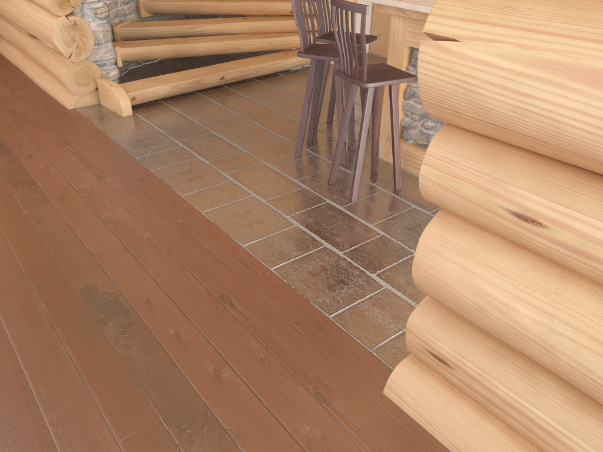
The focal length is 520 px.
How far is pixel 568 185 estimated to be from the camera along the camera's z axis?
148cm

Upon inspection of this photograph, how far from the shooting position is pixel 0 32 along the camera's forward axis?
23.2 ft

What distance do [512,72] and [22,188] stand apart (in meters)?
3.57

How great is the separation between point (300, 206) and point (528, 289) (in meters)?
2.18

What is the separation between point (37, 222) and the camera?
3444 mm

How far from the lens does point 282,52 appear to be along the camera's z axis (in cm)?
666

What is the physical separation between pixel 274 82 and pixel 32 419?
483 centimetres

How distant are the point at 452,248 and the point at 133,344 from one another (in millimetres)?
1577

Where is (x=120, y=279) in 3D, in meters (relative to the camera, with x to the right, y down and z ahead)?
(-1.02, 0.30, 2.93)

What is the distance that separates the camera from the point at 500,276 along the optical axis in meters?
1.70

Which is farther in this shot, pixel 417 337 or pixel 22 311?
pixel 22 311

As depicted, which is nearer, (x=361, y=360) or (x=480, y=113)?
(x=480, y=113)

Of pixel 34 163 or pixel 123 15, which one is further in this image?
pixel 123 15

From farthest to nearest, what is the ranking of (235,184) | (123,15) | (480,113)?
(123,15) > (235,184) > (480,113)

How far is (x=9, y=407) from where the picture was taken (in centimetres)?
219

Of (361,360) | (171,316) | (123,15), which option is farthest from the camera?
(123,15)

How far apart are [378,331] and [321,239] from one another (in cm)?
87

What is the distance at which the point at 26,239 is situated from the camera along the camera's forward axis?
3.26 meters

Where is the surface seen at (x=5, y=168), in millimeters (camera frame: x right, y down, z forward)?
(-2333, -453, 4117)

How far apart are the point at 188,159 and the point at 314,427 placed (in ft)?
9.06

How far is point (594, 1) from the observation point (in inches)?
52.2

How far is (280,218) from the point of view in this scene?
3530 millimetres

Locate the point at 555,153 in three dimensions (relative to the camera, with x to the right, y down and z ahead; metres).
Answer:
(0.72, -0.21, 1.49)
